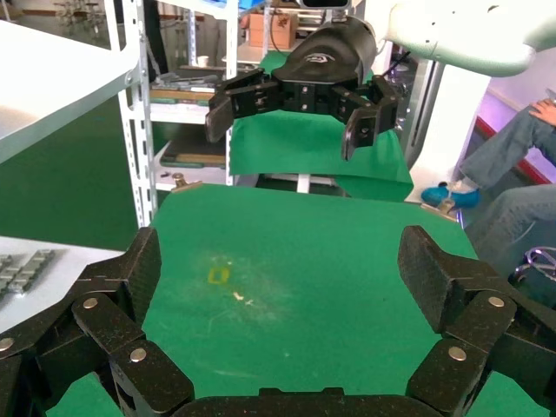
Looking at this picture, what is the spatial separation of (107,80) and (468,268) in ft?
1.672

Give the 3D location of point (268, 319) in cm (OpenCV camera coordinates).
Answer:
(-1.5, 15.5, 52.6)

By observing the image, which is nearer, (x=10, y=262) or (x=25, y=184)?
(x=10, y=262)

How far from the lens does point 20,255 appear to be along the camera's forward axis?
0.716 meters

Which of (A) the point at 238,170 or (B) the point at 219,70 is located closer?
(A) the point at 238,170

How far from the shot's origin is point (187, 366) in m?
0.449

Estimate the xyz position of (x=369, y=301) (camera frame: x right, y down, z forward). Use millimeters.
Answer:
(137, 141, 577)

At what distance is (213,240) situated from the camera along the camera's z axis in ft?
2.157

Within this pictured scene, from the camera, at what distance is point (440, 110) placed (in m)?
1.820

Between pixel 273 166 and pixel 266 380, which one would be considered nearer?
pixel 266 380

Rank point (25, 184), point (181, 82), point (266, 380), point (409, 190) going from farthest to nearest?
point (25, 184)
point (181, 82)
point (409, 190)
point (266, 380)

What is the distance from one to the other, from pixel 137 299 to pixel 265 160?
1256mm

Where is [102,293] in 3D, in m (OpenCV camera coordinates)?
(-0.052, 0.025, 0.108)

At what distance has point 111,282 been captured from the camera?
0.113m

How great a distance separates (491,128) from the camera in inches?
137.53

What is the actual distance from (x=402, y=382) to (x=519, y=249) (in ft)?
6.807

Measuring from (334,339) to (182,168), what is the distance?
139.4cm

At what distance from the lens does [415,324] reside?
1.802 feet

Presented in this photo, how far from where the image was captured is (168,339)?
0.477 meters

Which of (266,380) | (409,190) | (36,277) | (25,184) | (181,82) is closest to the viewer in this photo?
(266,380)

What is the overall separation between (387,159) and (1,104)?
1.172 m

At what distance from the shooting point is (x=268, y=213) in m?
0.748

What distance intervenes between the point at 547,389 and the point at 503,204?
1.762 m
